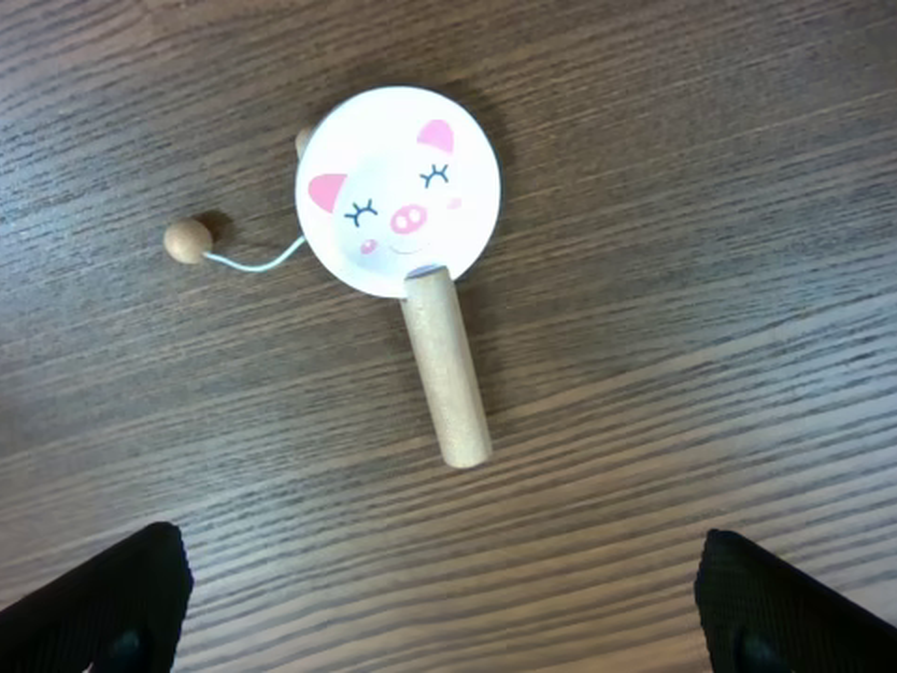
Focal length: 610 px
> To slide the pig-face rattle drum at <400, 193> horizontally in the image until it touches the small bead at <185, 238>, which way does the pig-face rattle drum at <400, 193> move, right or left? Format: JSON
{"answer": "left"}
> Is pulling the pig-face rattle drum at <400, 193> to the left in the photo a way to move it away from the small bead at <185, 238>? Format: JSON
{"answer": "no"}
